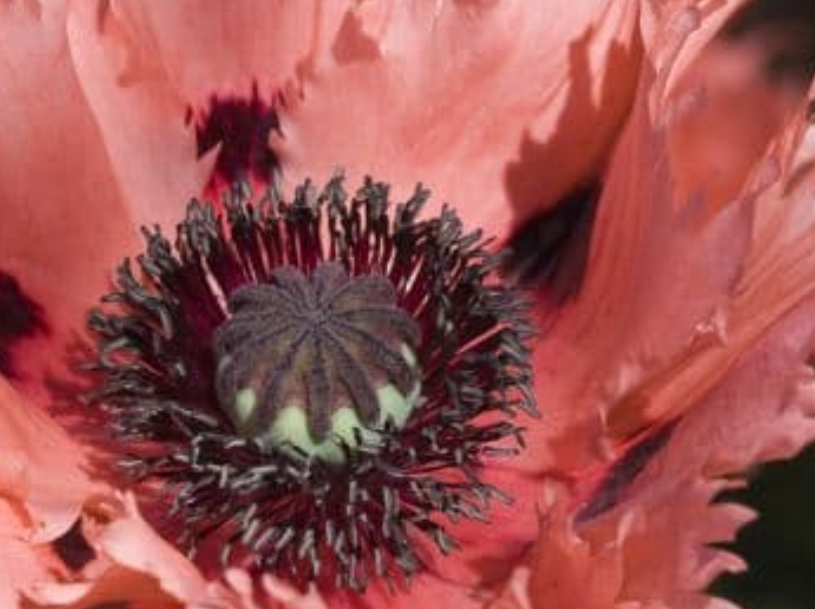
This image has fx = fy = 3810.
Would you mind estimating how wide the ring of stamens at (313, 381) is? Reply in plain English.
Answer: About 49 millimetres.
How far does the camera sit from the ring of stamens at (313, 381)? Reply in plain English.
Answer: That's 419 millimetres.
